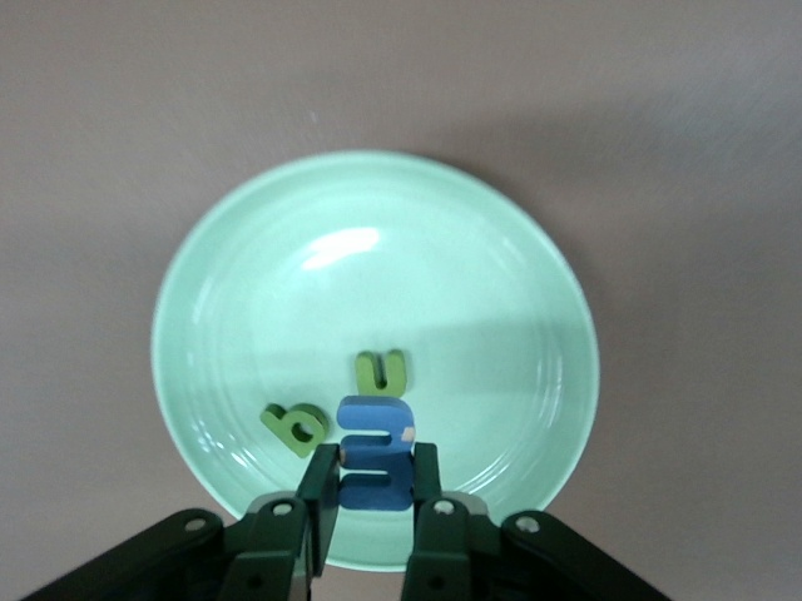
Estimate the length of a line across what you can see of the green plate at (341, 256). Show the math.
Real span ~ 19.3 cm
Opposite edges: (153, 331), (594, 339)
Apparent span = sqrt((594 - 153)**2 + (339 - 331)**2) = 441 px
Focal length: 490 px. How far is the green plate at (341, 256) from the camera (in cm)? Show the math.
Distance from the camera = focal length * real span / apparent span = 490 * 19.3 / 441 = 21.4 cm
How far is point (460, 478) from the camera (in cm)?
24.4
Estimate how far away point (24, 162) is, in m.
0.232
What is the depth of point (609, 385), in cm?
23.2
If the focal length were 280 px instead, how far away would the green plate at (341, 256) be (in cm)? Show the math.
Distance from the camera = focal length * real span / apparent span = 280 * 19.3 / 441 = 12.3 cm
